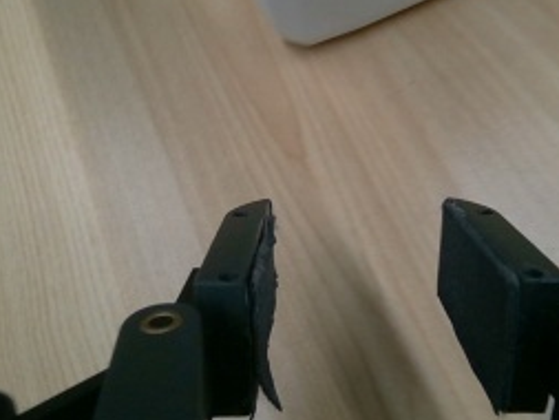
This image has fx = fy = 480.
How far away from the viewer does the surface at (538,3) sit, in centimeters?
16 centimeters.

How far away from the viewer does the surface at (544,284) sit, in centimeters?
7 centimeters.

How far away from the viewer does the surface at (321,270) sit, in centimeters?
14 centimeters.

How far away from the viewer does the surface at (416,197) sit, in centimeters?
14 centimeters.

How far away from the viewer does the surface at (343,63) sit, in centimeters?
16 centimeters.

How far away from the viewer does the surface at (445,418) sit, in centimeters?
12 centimeters.

